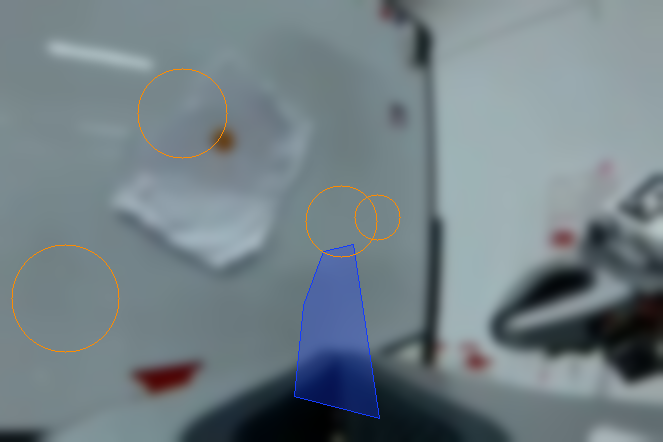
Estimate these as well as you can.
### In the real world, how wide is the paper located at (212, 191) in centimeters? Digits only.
21.9

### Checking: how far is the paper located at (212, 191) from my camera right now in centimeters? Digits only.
39.7

